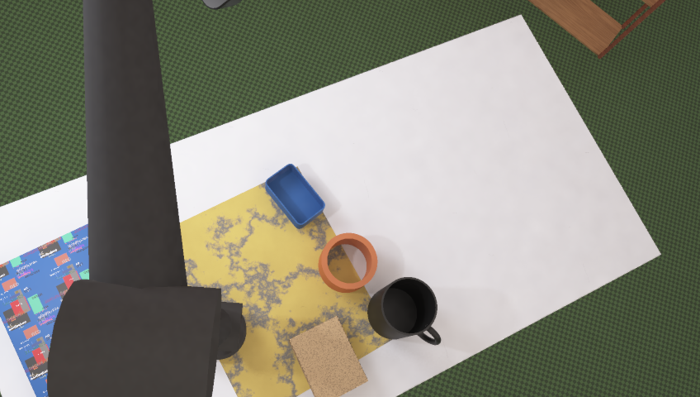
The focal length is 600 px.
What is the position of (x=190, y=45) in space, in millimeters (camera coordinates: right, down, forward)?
(-522, -500, 1959)

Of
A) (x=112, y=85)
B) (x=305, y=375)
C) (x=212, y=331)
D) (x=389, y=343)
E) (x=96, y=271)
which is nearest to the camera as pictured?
(x=212, y=331)

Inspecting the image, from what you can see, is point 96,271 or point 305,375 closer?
point 96,271

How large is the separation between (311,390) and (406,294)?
0.751 feet

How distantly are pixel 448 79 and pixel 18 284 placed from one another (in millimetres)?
834

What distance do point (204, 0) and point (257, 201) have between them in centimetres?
44.9

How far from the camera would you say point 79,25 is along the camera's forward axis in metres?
1.918

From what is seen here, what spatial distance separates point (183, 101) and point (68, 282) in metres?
1.083

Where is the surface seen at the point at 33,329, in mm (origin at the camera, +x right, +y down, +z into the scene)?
(-470, 194, 890)

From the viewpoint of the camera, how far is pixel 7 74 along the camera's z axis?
1.838m

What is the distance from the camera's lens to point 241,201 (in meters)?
1.053

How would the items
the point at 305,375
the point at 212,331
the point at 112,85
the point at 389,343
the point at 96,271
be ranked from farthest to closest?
the point at 389,343 → the point at 305,375 → the point at 112,85 → the point at 96,271 → the point at 212,331

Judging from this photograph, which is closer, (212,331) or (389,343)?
(212,331)

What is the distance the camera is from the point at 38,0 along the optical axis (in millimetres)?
1919

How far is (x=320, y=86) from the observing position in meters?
1.992

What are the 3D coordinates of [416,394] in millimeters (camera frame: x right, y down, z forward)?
(196, 577, 1766)

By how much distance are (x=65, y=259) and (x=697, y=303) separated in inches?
76.15

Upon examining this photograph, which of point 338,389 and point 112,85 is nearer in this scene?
point 112,85

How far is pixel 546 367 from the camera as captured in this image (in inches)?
72.85

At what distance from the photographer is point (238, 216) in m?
1.045

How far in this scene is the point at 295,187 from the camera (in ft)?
3.518

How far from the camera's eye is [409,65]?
1.181 metres

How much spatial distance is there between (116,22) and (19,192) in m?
1.544
